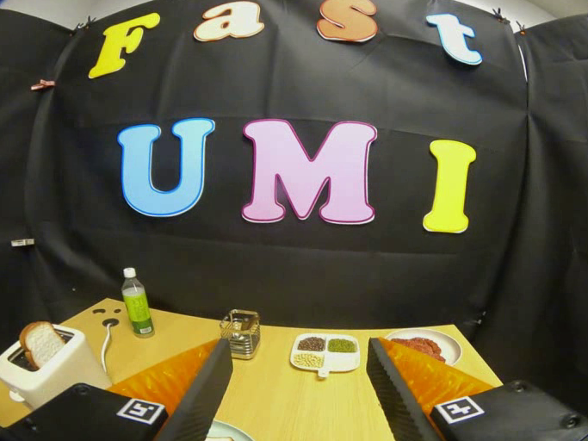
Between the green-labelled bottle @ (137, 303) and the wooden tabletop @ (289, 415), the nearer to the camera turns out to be the wooden tabletop.
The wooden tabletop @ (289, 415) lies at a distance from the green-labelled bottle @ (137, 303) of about 0.494m.
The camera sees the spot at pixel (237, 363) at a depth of 0.578m.
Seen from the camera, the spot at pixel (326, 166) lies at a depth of 0.773m.
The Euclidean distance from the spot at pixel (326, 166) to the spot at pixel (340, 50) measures 0.453m.
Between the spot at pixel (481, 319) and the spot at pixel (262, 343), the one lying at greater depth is the spot at pixel (481, 319).
